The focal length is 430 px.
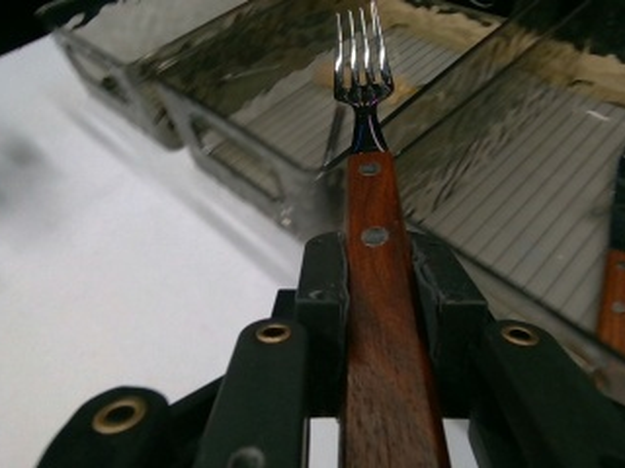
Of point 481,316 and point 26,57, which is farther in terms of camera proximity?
point 26,57

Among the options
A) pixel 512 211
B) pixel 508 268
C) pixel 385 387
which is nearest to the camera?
pixel 385 387

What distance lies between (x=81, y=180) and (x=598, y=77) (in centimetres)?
40.9

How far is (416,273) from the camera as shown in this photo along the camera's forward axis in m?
0.087

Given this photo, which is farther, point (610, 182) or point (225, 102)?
point (225, 102)

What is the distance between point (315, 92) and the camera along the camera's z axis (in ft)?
1.199

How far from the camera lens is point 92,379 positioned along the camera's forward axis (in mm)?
233

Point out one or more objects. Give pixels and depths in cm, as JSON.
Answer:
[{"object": "wooden-handled knife", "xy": [616, 283], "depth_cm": 21.2}]

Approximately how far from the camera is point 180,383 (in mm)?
224

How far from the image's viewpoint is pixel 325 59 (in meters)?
0.378

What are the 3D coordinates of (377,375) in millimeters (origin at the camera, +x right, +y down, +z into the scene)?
(11, 24, 71)

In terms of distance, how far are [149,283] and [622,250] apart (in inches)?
10.85

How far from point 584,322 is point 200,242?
0.228 m

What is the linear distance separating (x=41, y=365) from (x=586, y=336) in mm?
268

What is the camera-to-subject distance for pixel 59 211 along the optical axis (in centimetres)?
32.1

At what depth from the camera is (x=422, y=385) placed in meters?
0.068

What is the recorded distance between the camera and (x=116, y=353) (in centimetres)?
24.1

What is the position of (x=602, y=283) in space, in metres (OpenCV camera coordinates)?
(0.157, 0.027, 0.223)
